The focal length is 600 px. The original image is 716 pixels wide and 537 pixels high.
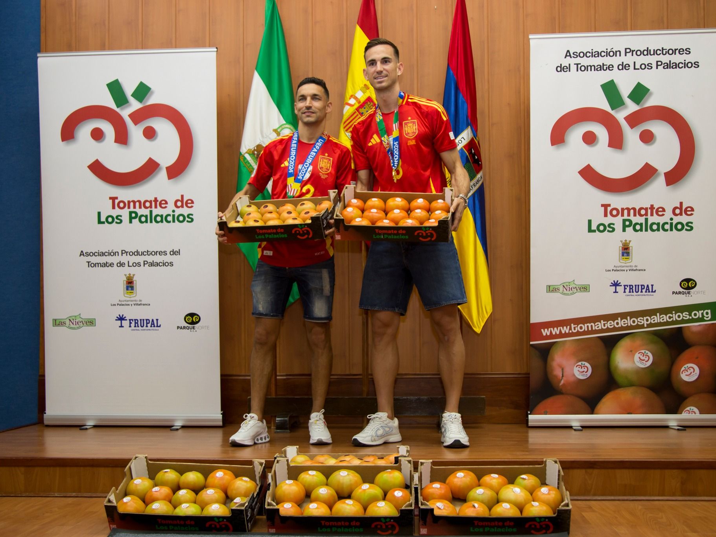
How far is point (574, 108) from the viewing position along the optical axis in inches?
122

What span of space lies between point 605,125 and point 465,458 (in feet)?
6.03

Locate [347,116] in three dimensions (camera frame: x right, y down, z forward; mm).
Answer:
(-57, -811, 3232)

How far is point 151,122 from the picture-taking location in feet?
10.8

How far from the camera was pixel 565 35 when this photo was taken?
3.10 meters

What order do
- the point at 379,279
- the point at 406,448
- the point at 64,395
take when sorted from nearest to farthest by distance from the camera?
the point at 406,448, the point at 379,279, the point at 64,395

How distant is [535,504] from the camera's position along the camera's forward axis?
185 centimetres

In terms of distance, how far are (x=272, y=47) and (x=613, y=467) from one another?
107 inches

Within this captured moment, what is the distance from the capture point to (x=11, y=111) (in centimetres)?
363

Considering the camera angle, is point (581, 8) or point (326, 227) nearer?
point (326, 227)

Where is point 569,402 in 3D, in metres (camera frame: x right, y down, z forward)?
(1.08, 0.68, 3.06)

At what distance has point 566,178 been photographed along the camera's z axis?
3.11 m

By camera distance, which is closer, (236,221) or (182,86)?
(236,221)

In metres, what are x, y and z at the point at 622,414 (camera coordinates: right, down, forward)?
(1.33, 0.73, 3.02)

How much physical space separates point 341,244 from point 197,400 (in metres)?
1.17

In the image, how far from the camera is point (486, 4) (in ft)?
11.4

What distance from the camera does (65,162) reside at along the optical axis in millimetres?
3342

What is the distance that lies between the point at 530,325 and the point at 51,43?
10.6 feet

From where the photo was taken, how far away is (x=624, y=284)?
3.07 meters

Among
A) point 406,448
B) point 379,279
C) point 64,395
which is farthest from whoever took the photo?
point 64,395

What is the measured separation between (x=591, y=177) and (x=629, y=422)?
1.26 m

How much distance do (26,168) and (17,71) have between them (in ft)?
1.90

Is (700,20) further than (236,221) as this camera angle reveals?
Yes
